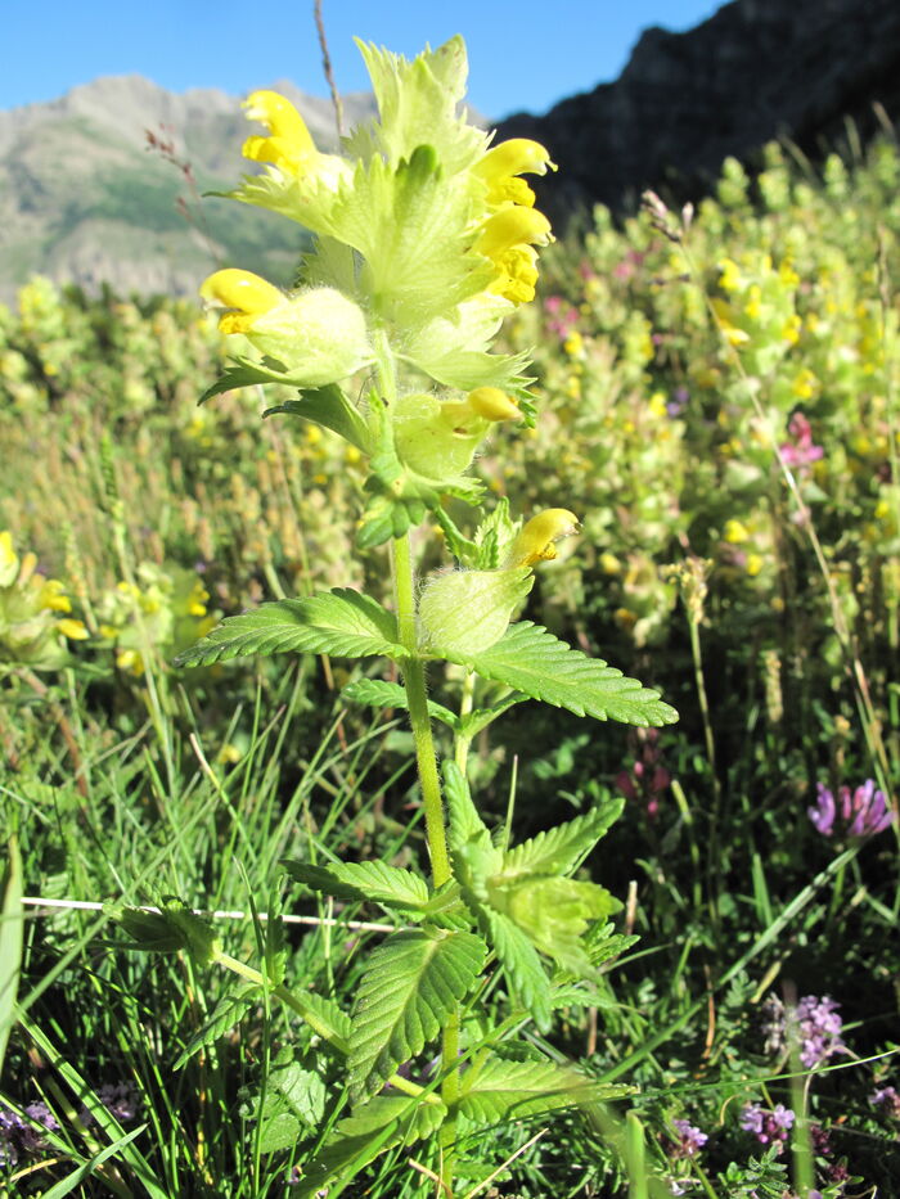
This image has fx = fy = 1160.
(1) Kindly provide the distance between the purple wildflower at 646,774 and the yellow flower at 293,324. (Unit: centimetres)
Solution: About 19.4 centimetres, straight-line.
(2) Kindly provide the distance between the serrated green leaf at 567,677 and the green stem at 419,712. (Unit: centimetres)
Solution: About 2.8 centimetres, straight-line.
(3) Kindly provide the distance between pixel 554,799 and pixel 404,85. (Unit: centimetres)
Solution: About 25.8 centimetres, straight-line.
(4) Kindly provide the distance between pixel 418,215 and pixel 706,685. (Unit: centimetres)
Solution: About 30.6 centimetres, straight-line.
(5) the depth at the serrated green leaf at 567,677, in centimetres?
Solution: Depth: 19.6 centimetres.
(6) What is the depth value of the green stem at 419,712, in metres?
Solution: The camera is 0.206 metres from the green stem at 419,712.
